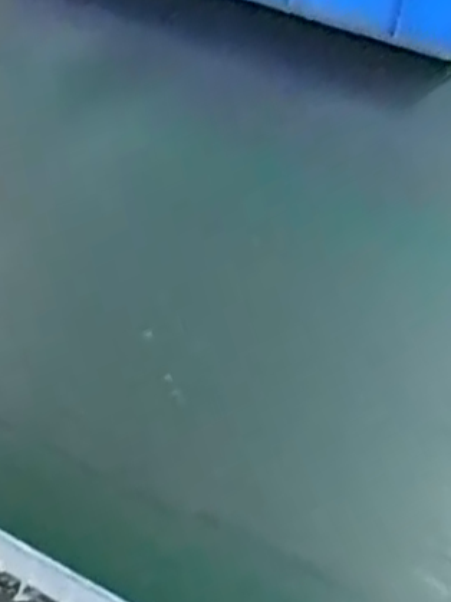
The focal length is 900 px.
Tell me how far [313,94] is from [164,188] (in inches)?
11.08

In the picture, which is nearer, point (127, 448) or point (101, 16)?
point (101, 16)

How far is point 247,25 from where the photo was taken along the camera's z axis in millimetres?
1028

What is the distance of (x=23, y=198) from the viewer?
1.37m

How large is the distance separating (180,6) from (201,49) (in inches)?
2.63

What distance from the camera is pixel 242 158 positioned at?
118.5cm

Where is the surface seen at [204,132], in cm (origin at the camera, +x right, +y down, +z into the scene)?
(-2.7, -22.3, 117.5)

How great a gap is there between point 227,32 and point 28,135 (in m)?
0.42

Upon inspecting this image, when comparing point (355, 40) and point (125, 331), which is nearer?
point (355, 40)

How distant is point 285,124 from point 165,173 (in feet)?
0.67

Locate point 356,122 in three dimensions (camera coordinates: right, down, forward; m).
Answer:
(0.160, -0.217, 1.083)

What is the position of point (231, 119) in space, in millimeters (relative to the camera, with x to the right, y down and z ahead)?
(9, -234, 1144)

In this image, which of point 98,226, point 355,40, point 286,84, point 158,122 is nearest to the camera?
point 355,40

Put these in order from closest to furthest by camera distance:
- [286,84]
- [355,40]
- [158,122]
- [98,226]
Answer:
1. [355,40]
2. [286,84]
3. [158,122]
4. [98,226]

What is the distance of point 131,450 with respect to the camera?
1.40 metres

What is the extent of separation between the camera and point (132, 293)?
4.460 feet

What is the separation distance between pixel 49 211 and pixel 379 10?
0.65m

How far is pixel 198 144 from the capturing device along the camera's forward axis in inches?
46.92

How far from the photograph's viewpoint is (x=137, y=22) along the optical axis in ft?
3.55

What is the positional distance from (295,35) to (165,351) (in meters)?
0.56

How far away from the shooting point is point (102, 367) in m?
1.43

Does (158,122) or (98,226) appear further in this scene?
(98,226)

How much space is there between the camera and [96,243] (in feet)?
4.43
